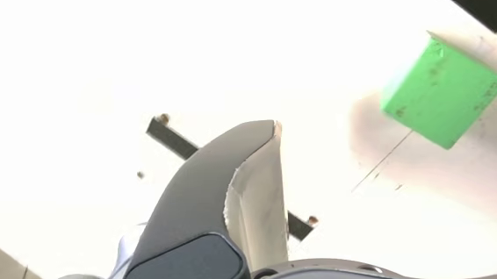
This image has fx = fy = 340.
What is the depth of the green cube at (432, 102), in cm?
15.2
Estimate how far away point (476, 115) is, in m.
0.158
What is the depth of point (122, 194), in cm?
30.6
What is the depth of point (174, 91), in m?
0.245
